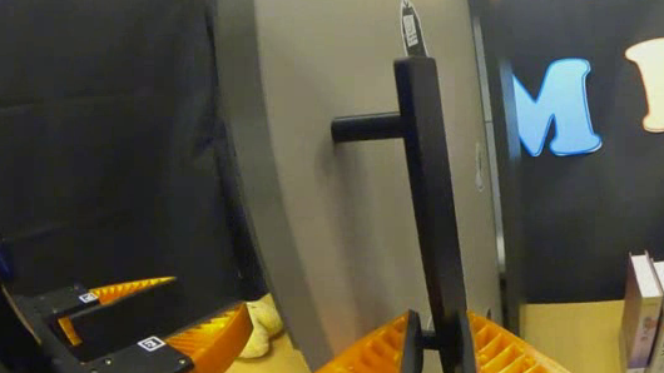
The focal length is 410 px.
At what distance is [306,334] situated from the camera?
0.393 feet

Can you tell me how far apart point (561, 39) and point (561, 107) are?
16.7 cm

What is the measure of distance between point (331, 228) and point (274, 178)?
0.029m

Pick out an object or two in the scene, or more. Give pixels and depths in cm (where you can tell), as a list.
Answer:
- dark vertical door handle [425,202]: 11.0 cm
- wooden table [598,352]

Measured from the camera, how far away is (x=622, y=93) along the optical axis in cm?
63.2

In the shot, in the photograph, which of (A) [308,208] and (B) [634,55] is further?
(B) [634,55]

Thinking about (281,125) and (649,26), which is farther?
(649,26)

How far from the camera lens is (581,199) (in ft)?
2.278

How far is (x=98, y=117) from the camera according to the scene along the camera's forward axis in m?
0.695

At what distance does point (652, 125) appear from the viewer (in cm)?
60.4

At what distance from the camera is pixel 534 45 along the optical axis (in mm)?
698

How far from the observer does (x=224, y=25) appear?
0.331ft

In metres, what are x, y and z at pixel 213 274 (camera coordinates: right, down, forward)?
(-0.282, 0.234, 0.890)

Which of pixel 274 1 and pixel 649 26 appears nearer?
pixel 274 1

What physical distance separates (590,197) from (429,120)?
75.5cm

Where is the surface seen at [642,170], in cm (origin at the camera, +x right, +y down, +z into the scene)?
(60.9, -1.7, 62.5)

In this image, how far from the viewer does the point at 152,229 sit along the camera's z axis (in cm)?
80.1

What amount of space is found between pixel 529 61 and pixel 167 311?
1001mm
